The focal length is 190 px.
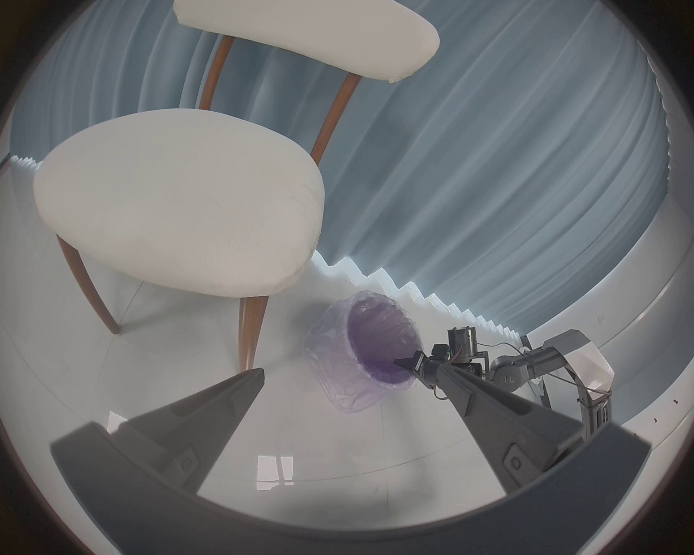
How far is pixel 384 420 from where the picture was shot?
20.04 inches

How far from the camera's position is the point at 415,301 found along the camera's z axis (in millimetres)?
986

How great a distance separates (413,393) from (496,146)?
95.7cm

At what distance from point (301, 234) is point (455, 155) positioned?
0.59 meters

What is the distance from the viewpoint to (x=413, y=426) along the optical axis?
0.54 metres

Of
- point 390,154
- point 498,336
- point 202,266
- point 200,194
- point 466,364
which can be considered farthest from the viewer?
point 498,336

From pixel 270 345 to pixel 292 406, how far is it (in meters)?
0.18

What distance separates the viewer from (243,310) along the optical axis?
17.9 centimetres

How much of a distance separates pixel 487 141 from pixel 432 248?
458 millimetres

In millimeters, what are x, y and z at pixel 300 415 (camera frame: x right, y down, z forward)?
(-124, 363, 416)

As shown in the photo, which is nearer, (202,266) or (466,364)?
(202,266)

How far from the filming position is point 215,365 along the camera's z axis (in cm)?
38.5

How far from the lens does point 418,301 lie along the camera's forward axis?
3.296 feet

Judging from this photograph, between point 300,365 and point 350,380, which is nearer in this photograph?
point 350,380

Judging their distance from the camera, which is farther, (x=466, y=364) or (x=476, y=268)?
(x=476, y=268)

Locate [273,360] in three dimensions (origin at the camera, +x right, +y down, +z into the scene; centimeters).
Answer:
(-20.5, 23.0, 47.3)

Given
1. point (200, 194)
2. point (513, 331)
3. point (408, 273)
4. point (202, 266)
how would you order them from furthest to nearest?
1. point (513, 331)
2. point (408, 273)
3. point (200, 194)
4. point (202, 266)

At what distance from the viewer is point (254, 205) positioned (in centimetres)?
14.3

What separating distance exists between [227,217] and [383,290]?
33.18 inches

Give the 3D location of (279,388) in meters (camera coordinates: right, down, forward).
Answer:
(-0.181, 0.293, 0.436)

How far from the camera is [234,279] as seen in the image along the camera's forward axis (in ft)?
0.36

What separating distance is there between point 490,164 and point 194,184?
81.4 cm

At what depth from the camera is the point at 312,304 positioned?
0.65 metres
